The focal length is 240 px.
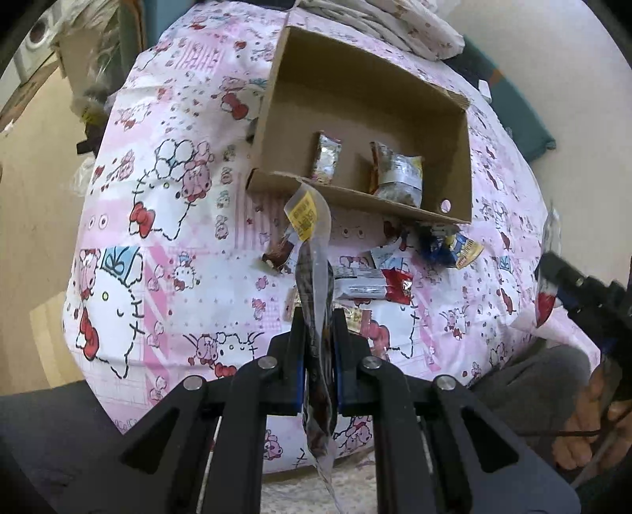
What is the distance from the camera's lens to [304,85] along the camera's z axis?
0.285m

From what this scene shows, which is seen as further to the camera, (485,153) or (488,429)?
(485,153)

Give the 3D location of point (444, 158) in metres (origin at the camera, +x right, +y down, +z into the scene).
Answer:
(0.198, -0.148, 0.322)

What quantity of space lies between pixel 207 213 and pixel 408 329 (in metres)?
0.285

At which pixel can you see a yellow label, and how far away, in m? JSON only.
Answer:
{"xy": [303, 217], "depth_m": 0.109}

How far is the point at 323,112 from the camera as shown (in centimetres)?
30.1

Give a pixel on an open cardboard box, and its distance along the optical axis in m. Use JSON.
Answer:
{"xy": [284, 99], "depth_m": 0.281}

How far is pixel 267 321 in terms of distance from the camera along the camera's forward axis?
0.771 ft

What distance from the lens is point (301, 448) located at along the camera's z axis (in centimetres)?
20.3

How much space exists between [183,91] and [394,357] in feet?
1.611

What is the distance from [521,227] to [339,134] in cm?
60.2

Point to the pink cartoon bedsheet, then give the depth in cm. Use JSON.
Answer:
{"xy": [170, 237], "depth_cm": 22.1}

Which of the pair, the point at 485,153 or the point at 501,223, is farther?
the point at 485,153

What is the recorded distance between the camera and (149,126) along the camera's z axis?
24.6 centimetres

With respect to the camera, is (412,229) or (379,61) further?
(412,229)

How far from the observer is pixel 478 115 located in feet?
2.269

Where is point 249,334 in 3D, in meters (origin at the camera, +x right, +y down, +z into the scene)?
(-0.067, 0.080, 0.224)

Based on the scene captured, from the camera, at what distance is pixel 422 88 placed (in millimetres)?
255

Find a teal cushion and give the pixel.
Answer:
(521, 115)

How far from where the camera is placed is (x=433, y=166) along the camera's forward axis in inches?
13.52

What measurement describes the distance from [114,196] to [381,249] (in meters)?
0.346
